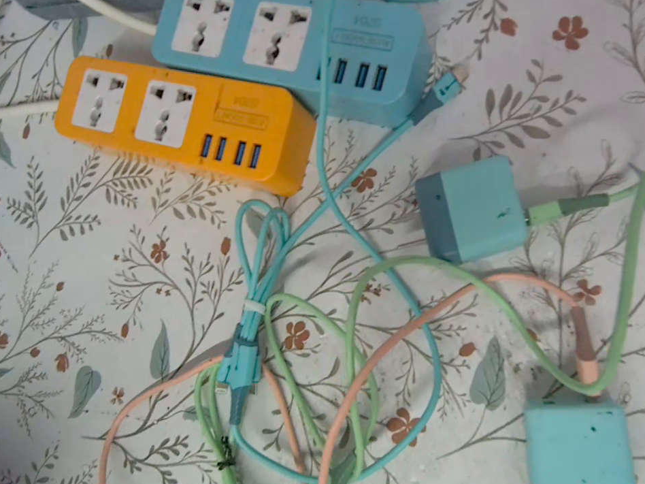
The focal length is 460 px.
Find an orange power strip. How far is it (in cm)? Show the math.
Location: (235, 129)
Opposite edges: (175, 163), (199, 74)
Span in the image = √((199 − 175)² + (163 − 74)²) = 92 px
Actual span ≈ 5.0 cm
Depth = focal length × actual span / span in the image = 460 × 5.0 / 92 = 25.0 cm
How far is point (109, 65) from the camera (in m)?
0.279
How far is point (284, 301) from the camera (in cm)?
26.7
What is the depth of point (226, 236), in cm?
28.1
